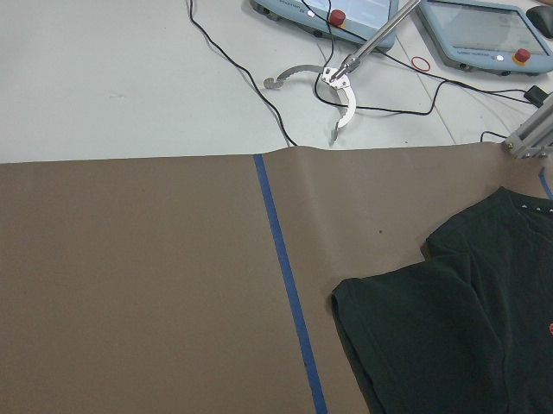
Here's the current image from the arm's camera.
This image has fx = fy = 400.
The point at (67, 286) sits 34.6 centimeters from the camera.
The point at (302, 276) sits 40.1 centimeters from the camera.
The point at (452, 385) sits 37.4 centimeters from the camera.
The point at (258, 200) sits 43.5 centimeters from the camera.
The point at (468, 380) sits 37.9 centimeters from the camera.
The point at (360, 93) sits 73.3 centimeters from the camera.
